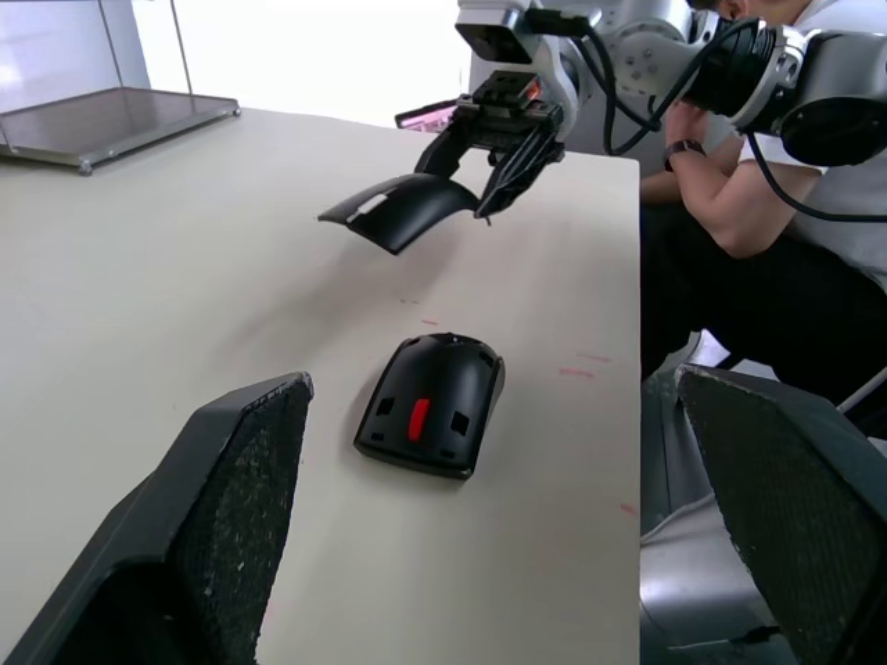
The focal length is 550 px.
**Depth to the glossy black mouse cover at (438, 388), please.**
0.260 metres

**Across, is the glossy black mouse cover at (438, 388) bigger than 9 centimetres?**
no

